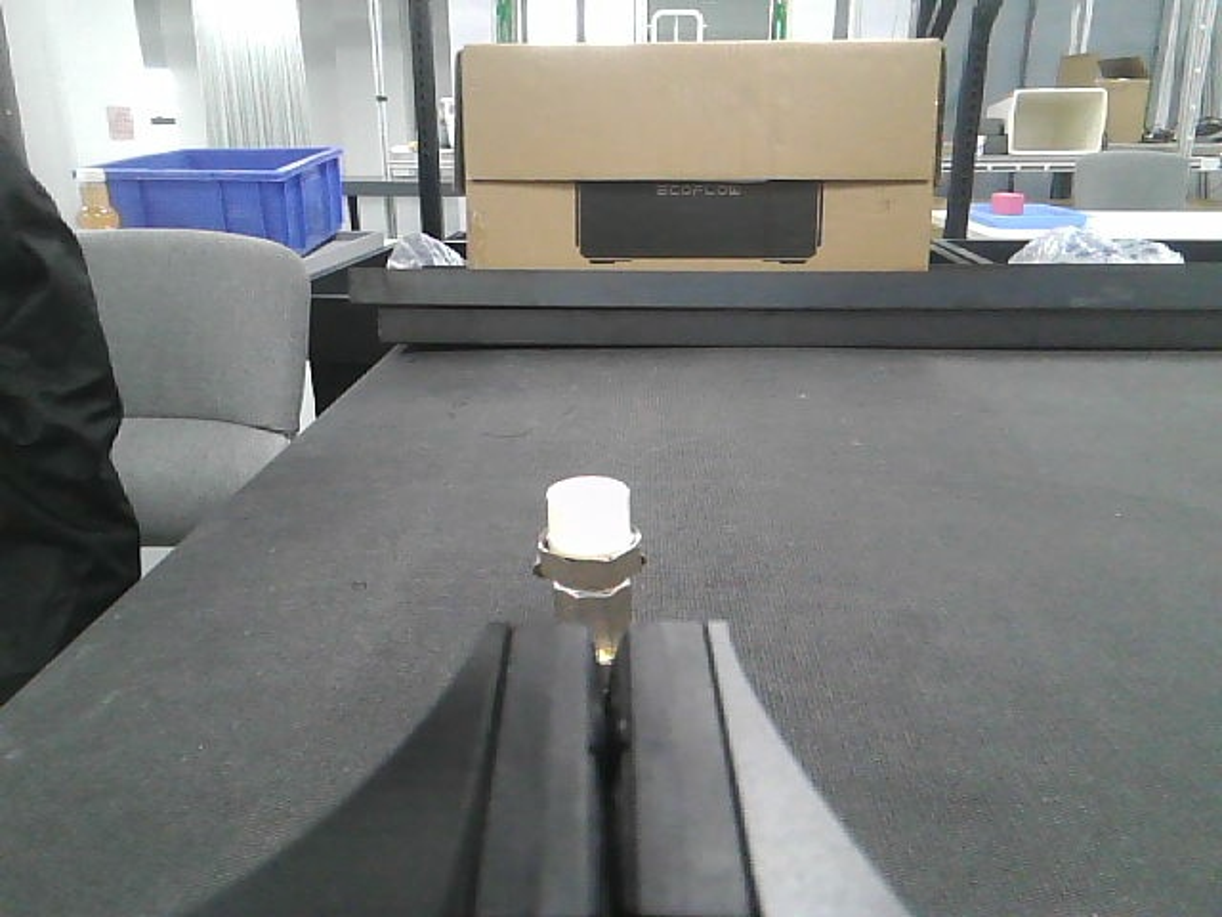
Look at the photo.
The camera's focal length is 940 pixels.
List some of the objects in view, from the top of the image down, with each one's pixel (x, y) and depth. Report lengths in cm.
1. brown cardboard box: [711, 155], 93.5 cm
2. blue plastic crate: [291, 197], 167.5 cm
3. clear plastic bag: [1072, 245], 172.5 cm
4. gray chair: [207, 333], 124.1 cm
5. black jacket: [69, 535], 72.5 cm

